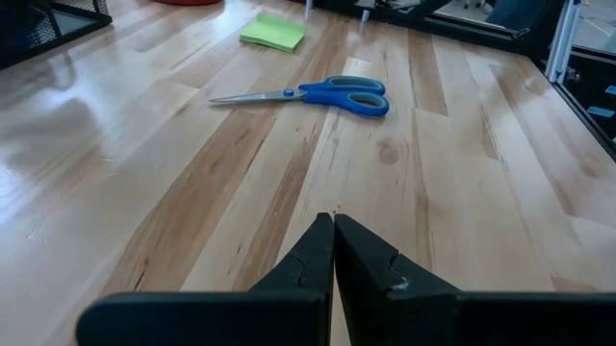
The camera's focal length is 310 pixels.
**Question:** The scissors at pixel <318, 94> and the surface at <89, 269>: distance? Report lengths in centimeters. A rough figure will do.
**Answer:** roughly 25 cm

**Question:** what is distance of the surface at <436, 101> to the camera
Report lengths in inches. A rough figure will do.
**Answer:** roughly 15 in

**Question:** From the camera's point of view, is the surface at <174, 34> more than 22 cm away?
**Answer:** yes

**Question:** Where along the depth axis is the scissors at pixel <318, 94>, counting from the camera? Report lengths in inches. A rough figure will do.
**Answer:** roughly 13 in

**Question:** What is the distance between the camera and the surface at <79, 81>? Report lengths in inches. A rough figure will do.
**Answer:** roughly 12 in

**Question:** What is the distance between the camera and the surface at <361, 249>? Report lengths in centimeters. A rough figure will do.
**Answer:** roughly 8 cm

